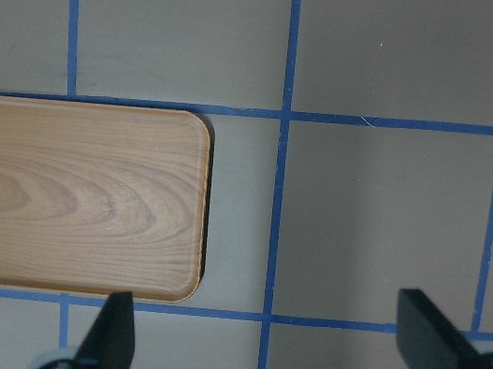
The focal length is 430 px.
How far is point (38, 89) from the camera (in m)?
0.493
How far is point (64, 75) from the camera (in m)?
0.490
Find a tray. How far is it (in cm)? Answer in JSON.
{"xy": [72, 196], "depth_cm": 50.4}
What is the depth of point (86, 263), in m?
0.512
